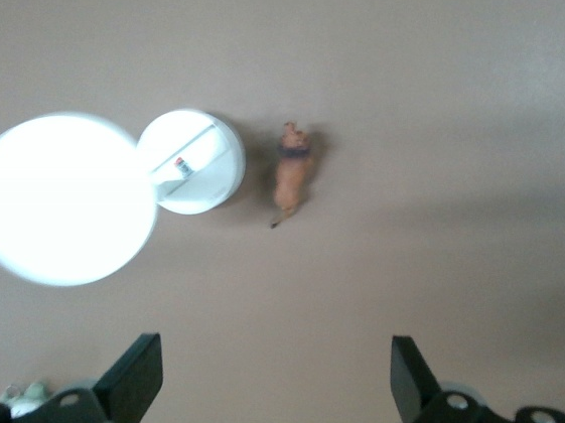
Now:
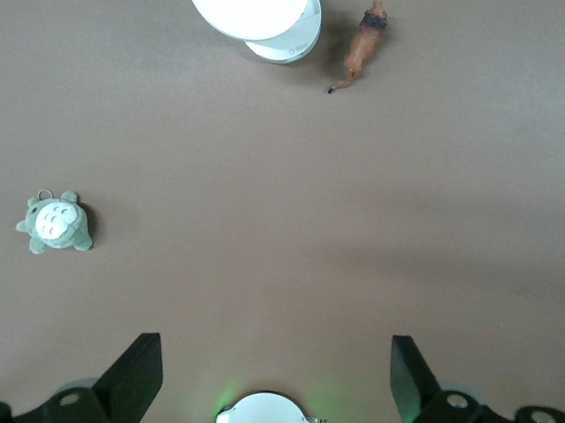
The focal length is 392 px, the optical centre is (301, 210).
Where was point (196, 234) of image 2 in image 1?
[175, 403]
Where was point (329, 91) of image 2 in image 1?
[273, 225]
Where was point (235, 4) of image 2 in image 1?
[55, 250]
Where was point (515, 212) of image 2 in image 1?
[552, 316]
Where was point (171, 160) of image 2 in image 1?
[127, 332]
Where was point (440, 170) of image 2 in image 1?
[437, 285]
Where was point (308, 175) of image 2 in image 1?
[278, 321]
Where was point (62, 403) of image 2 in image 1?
on the gripper
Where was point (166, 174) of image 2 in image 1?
[126, 347]
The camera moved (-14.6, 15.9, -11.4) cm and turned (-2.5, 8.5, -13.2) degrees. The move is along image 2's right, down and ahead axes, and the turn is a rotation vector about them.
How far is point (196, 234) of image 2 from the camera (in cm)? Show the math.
Same point in image 1: (175, 403)
Lens distortion: small
Without the rotation = (175, 403) rotated by (2.5, -8.5, 13.2) degrees = (69, 353)
Disparity in x = 69 - 196 = -127 px
Pixels from centre = 69 - 301 = -232 px
Depth = (focal length · move right - pixels from centre · move ahead) / disparity = (392 · (-14.6) - (-232) · (-11.4)) / (-127) = (-5723.2 - 2644.8) / (-127) = -8368 / (-127) = 65.9 cm
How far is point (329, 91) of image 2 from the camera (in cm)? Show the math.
Same point in image 1: (273, 225)
Lens distortion: small
Without the rotation = (273, 225) rotated by (2.5, -8.5, 13.2) degrees = (213, 194)
Disparity in x = 213 - 329 = -116 px
Pixels from centre = 213 - 301 = -88 px
Depth = (focal length · move right - pixels from centre · move ahead) / disparity = (392 · (-14.6) - (-88) · (-11.4)) / (-116) = (-5723.2 - 1003.2) / (-116) = -6726.4 / (-116) = 58.0 cm
